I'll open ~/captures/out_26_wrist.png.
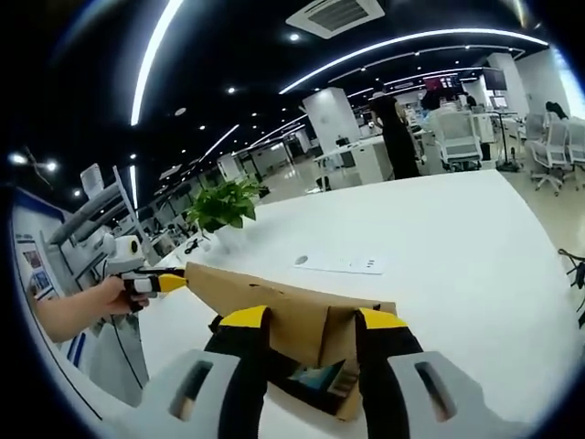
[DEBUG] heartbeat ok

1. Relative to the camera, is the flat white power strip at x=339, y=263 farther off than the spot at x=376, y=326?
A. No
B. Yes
B.
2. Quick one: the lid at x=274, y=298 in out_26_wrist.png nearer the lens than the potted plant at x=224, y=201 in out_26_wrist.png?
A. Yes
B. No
A.
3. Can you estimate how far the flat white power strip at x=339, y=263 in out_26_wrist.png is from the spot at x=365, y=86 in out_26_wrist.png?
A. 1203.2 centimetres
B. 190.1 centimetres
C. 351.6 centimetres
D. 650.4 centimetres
D.
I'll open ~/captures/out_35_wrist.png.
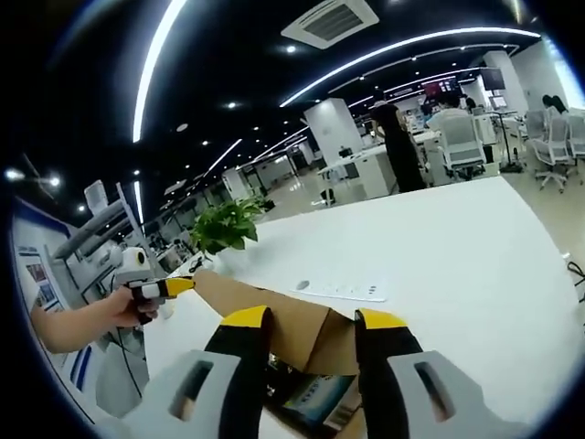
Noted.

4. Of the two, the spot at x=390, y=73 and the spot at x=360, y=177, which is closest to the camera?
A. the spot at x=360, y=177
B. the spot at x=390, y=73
A.
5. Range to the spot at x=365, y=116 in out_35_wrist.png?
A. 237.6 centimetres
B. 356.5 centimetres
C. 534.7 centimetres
C.
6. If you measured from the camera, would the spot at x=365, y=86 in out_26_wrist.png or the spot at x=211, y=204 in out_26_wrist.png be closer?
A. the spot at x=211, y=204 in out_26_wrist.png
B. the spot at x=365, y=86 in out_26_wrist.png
A.
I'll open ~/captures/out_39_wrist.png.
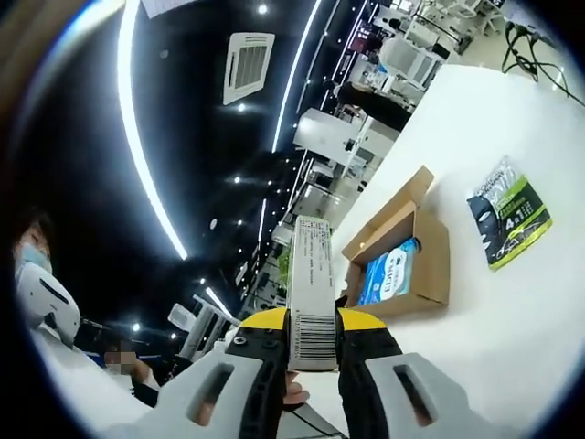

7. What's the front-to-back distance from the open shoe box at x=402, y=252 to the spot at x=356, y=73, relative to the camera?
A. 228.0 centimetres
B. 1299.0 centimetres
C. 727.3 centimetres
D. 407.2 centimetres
D.
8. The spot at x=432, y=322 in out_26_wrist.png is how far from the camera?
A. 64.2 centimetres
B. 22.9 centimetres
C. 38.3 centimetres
B.
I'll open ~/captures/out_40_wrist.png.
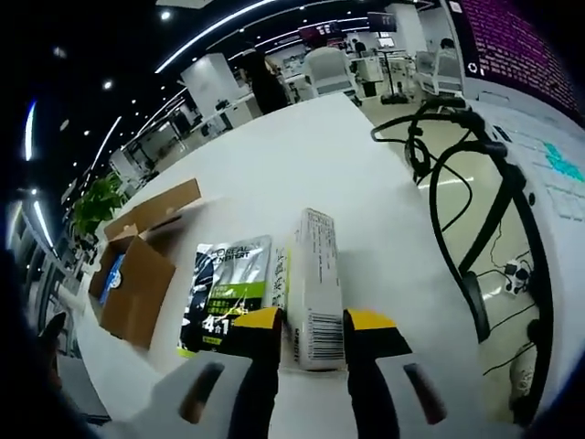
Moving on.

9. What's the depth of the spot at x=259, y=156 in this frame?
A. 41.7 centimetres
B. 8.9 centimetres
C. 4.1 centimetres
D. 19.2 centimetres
A.
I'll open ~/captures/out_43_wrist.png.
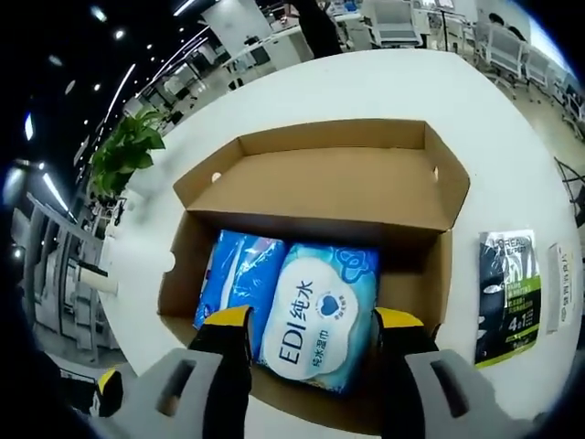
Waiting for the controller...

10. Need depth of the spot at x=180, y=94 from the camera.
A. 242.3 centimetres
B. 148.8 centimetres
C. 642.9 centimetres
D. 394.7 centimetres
D.
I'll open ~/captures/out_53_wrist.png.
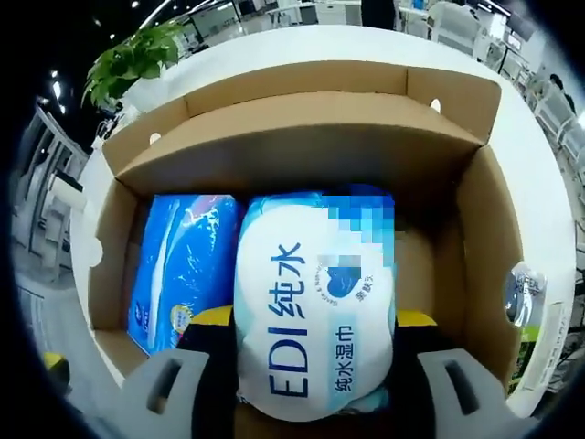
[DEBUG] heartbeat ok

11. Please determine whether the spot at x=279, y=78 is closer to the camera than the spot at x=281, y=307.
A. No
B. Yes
A.
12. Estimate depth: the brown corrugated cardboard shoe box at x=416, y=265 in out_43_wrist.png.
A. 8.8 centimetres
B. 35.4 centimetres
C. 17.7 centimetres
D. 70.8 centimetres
C.
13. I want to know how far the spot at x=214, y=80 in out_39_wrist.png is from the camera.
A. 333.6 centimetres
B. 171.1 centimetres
B.
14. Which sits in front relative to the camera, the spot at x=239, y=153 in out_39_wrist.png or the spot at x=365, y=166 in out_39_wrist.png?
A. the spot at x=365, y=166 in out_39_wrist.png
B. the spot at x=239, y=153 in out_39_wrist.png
B.
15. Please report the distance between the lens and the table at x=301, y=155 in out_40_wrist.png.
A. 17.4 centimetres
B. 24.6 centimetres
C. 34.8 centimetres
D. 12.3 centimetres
C.
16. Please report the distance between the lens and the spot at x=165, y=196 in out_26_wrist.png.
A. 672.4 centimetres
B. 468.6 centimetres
B.
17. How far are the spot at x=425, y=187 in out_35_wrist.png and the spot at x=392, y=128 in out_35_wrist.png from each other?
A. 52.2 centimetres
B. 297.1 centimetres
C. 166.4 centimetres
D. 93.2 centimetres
D.
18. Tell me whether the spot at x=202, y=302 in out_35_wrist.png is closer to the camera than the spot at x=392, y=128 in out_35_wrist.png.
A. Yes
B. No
A.
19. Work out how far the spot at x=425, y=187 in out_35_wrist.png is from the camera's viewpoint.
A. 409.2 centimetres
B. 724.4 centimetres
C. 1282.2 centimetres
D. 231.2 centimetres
D.
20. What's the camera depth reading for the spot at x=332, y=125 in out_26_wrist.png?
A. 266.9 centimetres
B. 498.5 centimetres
B.
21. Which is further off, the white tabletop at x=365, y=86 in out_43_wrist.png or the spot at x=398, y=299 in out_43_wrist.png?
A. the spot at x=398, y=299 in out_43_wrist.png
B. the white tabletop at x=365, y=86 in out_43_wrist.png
B.
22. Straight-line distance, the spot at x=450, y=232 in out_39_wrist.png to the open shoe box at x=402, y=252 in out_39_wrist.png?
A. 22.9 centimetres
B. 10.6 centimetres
B.
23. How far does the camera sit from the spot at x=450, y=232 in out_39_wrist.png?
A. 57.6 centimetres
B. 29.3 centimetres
B.
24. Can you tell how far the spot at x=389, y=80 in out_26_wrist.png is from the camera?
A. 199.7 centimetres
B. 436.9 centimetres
B.
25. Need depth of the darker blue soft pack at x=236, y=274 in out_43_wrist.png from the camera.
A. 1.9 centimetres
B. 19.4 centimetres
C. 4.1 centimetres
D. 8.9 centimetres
B.
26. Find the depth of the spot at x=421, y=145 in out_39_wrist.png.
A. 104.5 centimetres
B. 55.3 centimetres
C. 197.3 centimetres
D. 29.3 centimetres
B.
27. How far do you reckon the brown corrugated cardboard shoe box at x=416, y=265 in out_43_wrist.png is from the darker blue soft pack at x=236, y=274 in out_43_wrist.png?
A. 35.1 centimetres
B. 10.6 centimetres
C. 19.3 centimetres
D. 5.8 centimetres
C.
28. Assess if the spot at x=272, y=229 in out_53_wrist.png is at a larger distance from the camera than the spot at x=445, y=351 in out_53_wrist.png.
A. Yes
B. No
A.
